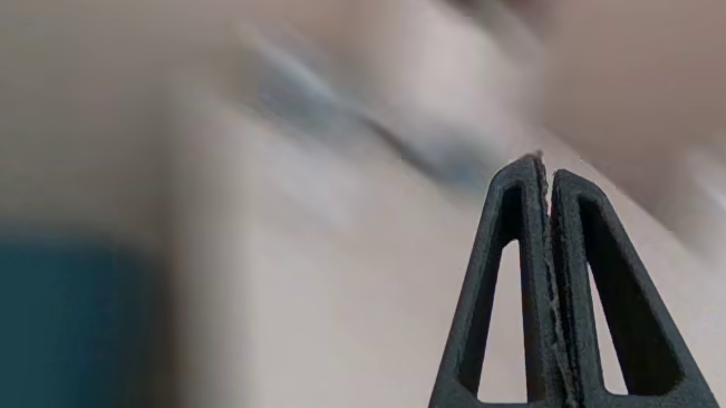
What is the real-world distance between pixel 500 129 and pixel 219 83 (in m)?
0.517

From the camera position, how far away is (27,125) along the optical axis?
1.312 meters

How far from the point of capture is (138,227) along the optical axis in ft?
4.711

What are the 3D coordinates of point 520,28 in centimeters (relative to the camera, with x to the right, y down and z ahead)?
(27.3, -30.2, 122.3)

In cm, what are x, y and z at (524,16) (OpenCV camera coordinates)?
(28.0, -32.3, 122.1)

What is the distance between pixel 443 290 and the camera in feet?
2.636

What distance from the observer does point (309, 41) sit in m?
1.334

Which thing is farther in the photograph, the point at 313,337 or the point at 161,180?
the point at 161,180

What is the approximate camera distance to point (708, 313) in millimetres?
469

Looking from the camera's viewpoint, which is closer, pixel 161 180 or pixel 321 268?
pixel 321 268

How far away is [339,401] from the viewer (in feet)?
1.998

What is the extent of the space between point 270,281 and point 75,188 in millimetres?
731

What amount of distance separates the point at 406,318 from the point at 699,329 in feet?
1.092

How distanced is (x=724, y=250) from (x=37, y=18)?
1.128 metres

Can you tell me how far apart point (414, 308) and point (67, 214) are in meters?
0.858

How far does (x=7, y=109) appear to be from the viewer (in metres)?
1.295

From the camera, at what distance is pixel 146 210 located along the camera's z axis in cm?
142.2

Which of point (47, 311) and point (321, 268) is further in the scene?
point (47, 311)

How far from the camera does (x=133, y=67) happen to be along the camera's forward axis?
1.301m

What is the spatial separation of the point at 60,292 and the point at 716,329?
1.082 m

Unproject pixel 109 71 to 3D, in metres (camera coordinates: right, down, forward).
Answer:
(-0.416, -0.222, 1.296)
